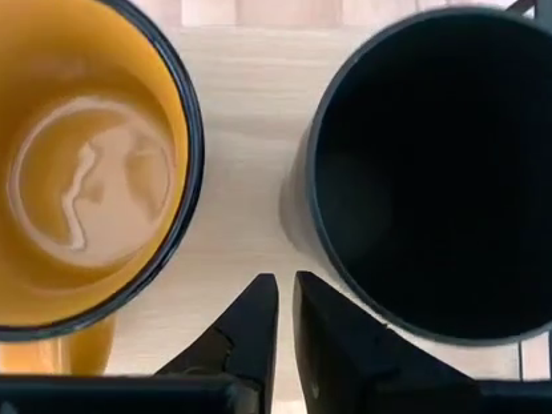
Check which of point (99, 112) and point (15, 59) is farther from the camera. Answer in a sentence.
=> The farther one is point (99, 112).
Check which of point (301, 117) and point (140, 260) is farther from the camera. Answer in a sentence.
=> The farther one is point (301, 117).
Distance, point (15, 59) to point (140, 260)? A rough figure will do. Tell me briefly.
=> About 10 centimeters, straight-line.
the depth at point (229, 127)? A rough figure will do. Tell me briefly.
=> Estimated at 23 centimeters.
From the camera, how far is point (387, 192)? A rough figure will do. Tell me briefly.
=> 23 centimeters.
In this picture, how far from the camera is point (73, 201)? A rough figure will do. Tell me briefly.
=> Roughly 21 centimeters from the viewpoint.
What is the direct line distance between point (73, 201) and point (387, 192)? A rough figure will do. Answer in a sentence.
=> It's about 16 centimeters.
